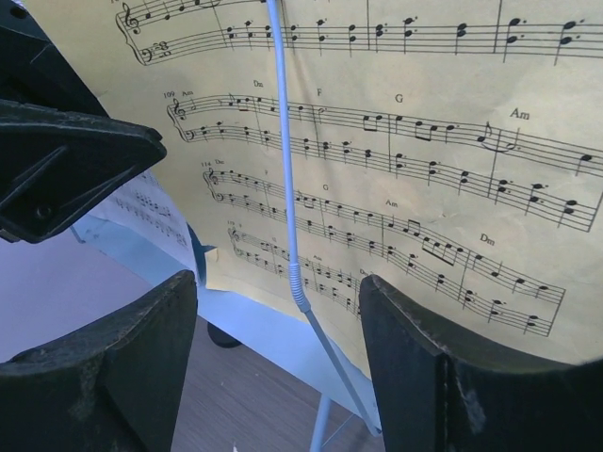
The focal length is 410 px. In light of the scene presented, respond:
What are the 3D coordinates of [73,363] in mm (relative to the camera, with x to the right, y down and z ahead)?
(-37, 22, 64)

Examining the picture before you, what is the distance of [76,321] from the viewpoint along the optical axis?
0.81 meters

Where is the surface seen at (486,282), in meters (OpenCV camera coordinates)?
(0.060, 0.019, 0.135)

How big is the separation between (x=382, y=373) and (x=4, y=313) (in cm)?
81.2

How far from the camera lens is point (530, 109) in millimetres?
103

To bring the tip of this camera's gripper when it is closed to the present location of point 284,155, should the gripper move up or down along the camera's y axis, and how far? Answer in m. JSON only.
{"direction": "up", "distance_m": 0.048}

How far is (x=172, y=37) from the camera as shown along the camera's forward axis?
0.16 metres

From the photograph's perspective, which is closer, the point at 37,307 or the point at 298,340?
the point at 298,340

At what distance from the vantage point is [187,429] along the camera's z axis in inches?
27.53

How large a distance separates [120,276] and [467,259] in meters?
0.85

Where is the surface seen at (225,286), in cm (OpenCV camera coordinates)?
(-5.1, 4.0, 26.8)

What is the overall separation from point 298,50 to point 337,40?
18mm

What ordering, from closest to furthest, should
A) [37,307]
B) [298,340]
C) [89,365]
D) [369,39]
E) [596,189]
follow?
[89,365] < [596,189] < [369,39] < [298,340] < [37,307]

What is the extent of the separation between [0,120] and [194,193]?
3.96 inches

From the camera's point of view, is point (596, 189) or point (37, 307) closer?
point (596, 189)

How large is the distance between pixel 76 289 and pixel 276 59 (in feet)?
2.64

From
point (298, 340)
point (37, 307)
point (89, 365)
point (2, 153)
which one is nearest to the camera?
point (89, 365)

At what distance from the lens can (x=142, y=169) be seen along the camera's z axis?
16.1 centimetres

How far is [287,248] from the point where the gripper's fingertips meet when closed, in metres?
0.07

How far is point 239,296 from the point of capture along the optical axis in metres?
0.27

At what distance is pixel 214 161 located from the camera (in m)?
0.20

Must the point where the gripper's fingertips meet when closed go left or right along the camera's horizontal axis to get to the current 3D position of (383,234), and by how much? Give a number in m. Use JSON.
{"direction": "right", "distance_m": 0.042}

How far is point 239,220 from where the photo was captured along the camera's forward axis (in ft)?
0.74

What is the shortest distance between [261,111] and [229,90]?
0.052ft

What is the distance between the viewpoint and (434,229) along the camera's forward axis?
14.4 centimetres

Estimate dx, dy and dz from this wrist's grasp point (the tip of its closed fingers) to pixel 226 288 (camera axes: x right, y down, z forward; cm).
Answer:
(-4.1, 2.2, 12.0)

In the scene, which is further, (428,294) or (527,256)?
(428,294)
